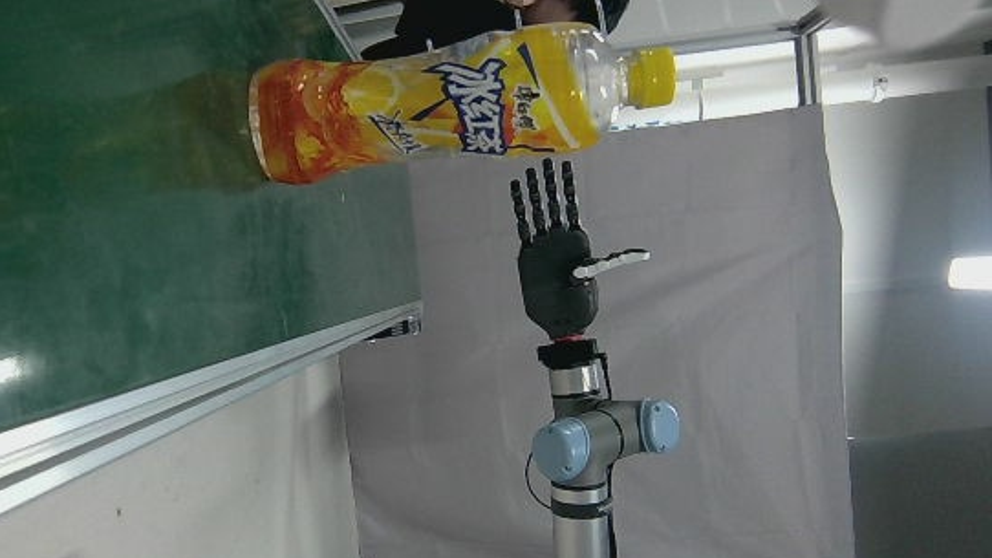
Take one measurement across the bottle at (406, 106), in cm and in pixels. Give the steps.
Real span ≈ 21.6 cm
Opposite edges: (252, 126), (675, 73)
Apparent span = √((675 - 252)² + (126 - 73)²) = 426 px
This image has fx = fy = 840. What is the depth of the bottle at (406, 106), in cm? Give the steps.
Distance from the camera = focal length · real span / apparent span = 840 · 21.6 / 426 = 42.6 cm
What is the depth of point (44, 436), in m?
0.21
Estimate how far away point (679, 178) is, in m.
1.53
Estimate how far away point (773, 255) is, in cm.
152.7
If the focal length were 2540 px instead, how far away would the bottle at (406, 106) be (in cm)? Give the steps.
Distance from the camera = focal length · real span / apparent span = 2540 · 21.6 / 426 = 128.8 cm
